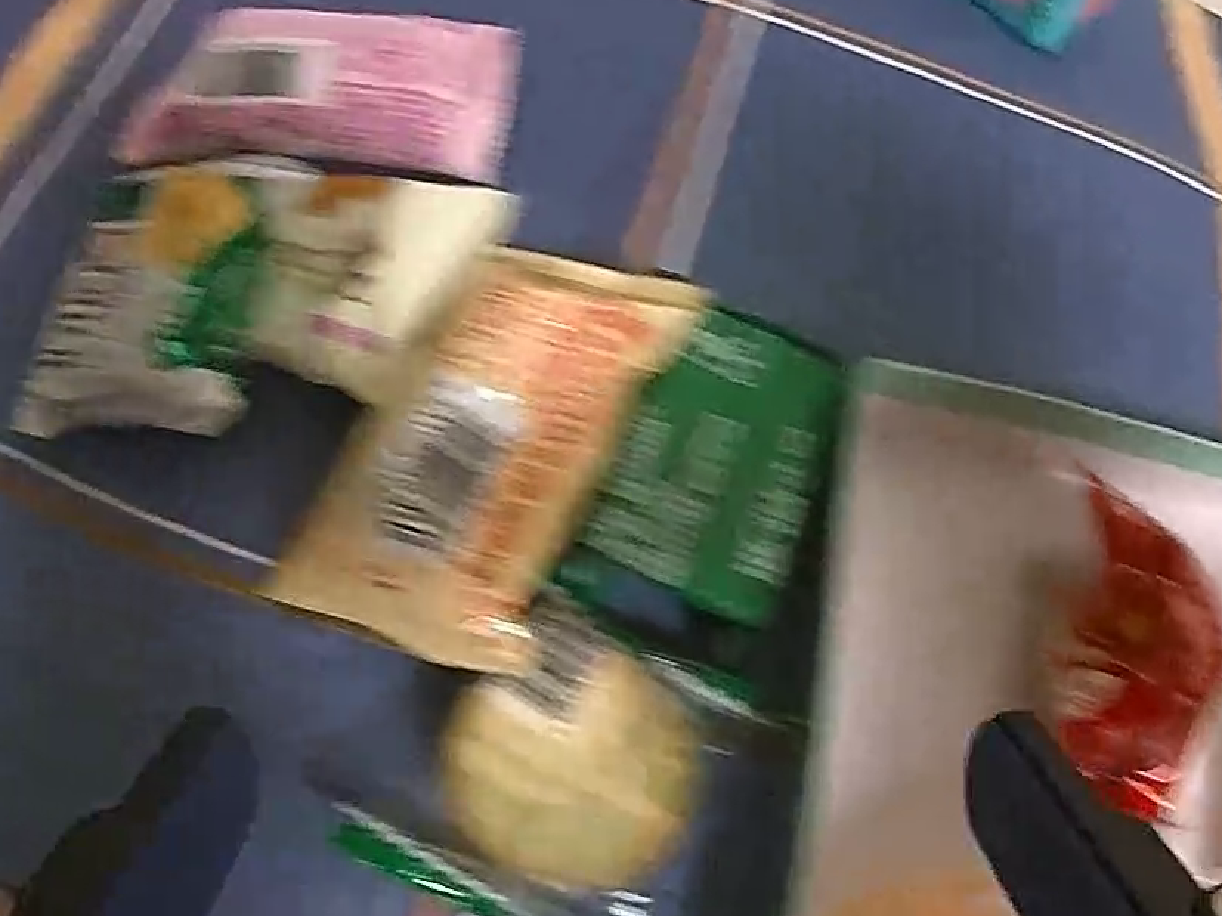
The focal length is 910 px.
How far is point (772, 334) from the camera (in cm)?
21.2
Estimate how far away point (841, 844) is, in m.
0.19
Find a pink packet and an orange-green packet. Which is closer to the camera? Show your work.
Pink packet: pixel (374, 89), depth ≈ 21.9 cm
Orange-green packet: pixel (457, 495), depth ≈ 17.3 cm
Depths: 17.3 < 21.9
Answer: orange-green packet
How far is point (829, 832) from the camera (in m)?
0.19
